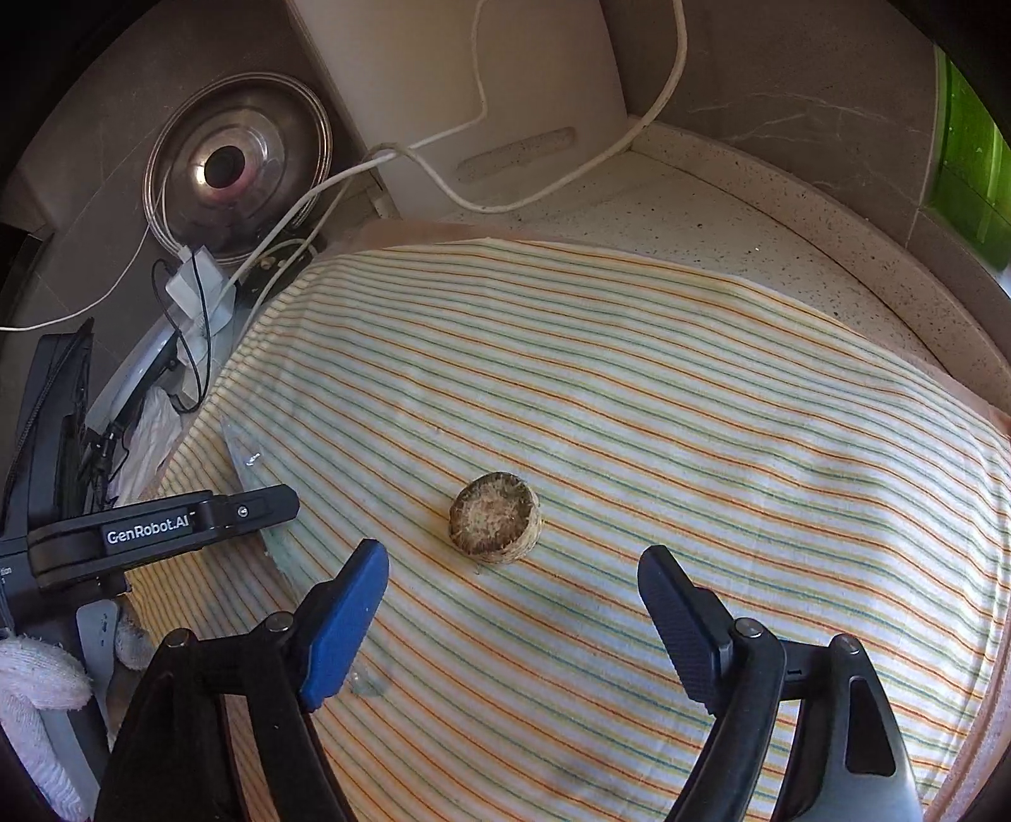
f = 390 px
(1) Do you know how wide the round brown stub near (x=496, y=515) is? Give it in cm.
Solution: 3.5
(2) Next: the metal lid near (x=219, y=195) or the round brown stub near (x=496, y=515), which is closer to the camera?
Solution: round brown stub
